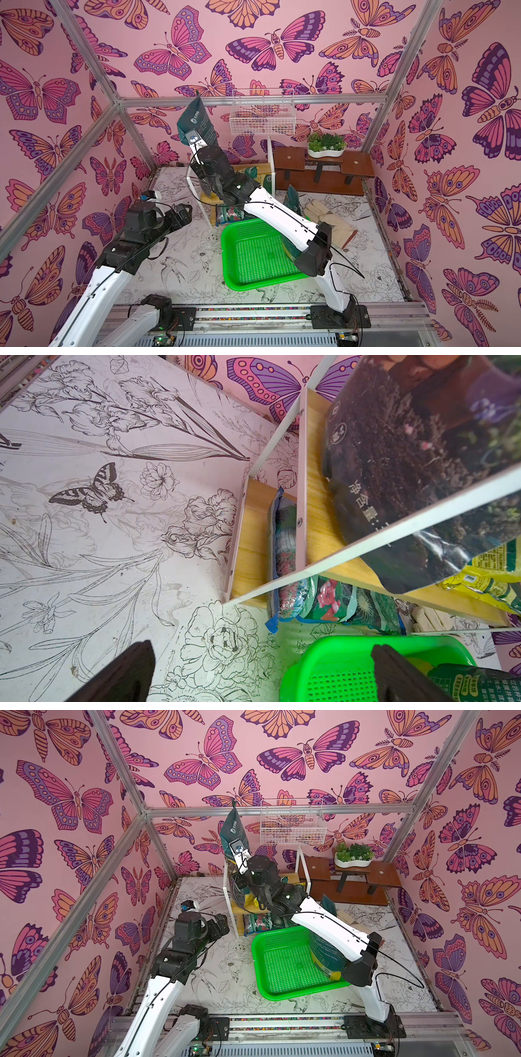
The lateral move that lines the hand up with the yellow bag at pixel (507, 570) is 213mm to the right.
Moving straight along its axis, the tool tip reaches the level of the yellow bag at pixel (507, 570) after 101mm.
